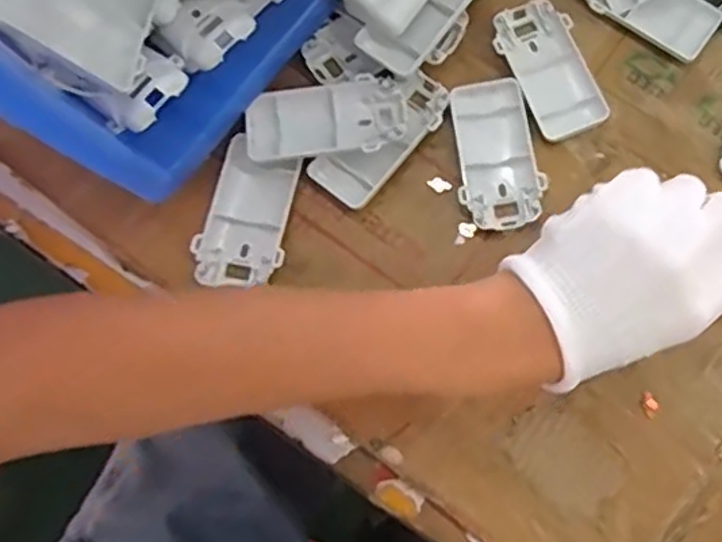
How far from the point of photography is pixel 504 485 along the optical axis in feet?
1.440

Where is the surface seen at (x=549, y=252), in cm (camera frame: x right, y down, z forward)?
(8.6, -0.9, 34.1)

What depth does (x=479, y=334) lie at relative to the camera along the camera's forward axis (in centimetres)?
35.1

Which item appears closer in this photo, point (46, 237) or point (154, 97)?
point (154, 97)

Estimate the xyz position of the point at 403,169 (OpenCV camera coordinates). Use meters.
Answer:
(0.028, -0.065, 0.481)

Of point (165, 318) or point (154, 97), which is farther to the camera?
point (154, 97)

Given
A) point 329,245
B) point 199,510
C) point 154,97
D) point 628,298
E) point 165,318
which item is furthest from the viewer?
point 199,510

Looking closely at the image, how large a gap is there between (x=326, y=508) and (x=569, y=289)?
0.395m

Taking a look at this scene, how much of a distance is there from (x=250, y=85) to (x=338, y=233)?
0.103m

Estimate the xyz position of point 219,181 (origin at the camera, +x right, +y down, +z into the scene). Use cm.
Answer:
(-8.4, -5.7, 48.5)

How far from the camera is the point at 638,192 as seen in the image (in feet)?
1.126

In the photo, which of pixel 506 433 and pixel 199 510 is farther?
pixel 199 510

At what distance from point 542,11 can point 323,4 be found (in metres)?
0.142

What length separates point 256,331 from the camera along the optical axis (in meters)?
0.359

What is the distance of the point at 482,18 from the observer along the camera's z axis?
475 mm

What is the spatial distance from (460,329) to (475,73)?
0.657 ft

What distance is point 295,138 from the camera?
46.4cm

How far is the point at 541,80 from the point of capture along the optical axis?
0.466 m

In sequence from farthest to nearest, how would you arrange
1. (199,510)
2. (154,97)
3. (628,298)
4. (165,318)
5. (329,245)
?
(199,510) > (329,245) > (154,97) > (165,318) > (628,298)

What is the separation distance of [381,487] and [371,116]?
0.714 ft

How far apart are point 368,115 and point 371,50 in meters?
0.041

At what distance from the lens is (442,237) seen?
1.538 feet

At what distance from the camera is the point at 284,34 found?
18.01 inches
